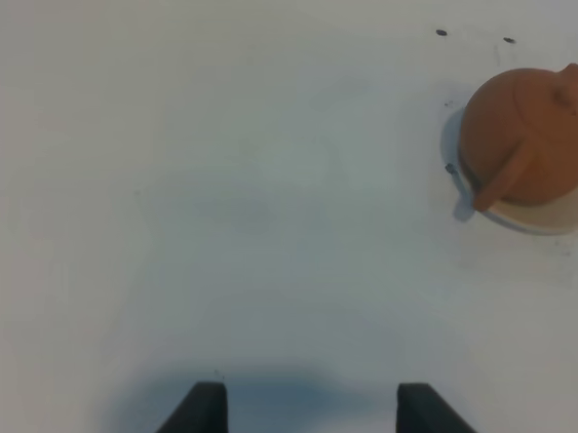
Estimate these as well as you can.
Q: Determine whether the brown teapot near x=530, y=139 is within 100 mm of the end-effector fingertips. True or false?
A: false
